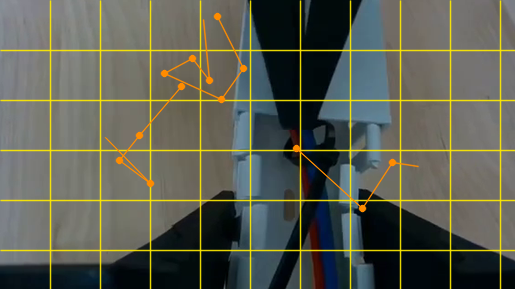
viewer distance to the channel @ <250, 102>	3.8 inches
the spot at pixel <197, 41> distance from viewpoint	6.2 inches
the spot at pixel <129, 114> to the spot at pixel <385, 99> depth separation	1.6 inches
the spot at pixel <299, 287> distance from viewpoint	4.7 inches
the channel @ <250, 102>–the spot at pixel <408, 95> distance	3.9 inches
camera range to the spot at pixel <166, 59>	6.0 inches
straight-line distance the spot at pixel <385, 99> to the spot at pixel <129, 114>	4.4 inches
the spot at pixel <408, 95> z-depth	6.0 inches
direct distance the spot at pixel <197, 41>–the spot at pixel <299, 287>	5.0 inches
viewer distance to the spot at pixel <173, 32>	6.2 inches
